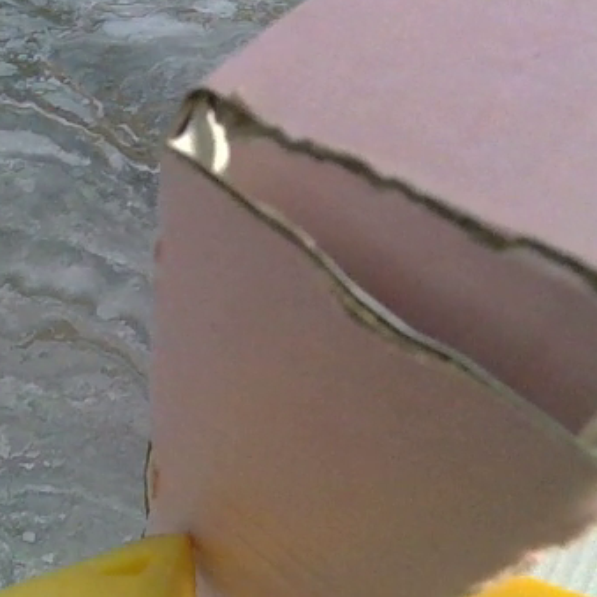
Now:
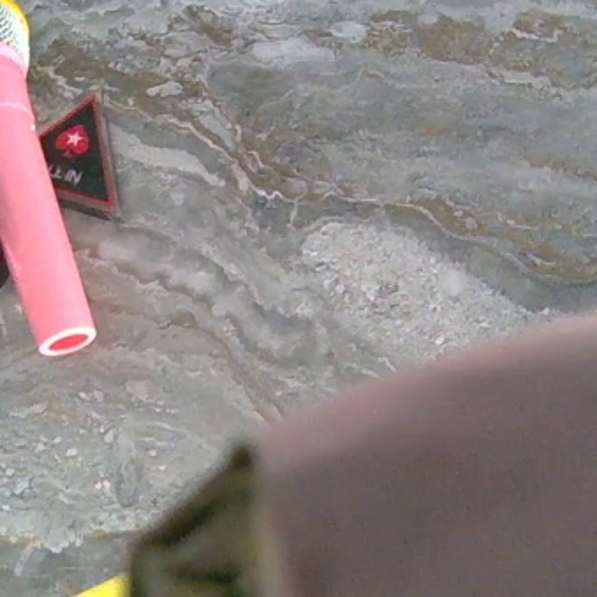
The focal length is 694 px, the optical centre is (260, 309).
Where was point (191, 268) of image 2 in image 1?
[57, 264]
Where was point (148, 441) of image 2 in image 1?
[19, 518]
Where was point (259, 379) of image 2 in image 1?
hidden
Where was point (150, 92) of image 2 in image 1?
out of view
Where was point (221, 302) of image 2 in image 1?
[108, 300]
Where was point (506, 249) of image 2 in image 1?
hidden
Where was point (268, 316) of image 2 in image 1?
hidden
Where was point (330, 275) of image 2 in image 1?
hidden
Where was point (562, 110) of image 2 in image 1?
hidden
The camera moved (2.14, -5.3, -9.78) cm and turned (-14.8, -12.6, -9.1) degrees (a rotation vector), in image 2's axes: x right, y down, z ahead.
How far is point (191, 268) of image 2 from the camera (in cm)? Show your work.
Match in image 1: (57, 264)
Lens distortion: small
With the camera's turn undone = (57, 264) rotated by (14.8, 12.6, 9.1) degrees = (233, 61)
Disparity in y = 61 − 268 = -207 px
Pixels from centre = 61 − 309 = -248 px
Depth = (focal length × move down − pixels from centre × move ahead) / disparity = (694 × (-5.3) − (-248) × (-9.78)) / (-207) = (-3678.2 − 2425.44) / (-207) = -6103.64 / (-207) = 29.5 cm
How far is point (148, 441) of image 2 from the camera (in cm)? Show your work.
Match in image 1: (19, 518)
Lens distortion: small
With the camera's turn undone = (19, 518) rotated by (14.8, 12.6, 9.1) degrees = (172, 302)
Disparity in y = 302 − 441 = -139 px
Pixels from centre = 302 − 309 = -7 px
Depth = (focal length × move down − pixels from centre × move ahead) / disparity = (694 × (-5.3) − (-7) × (-9.78)) / (-139) = (-3678.2 − 68.46) / (-139) = -3746.66 / (-139) = 27.0 cm
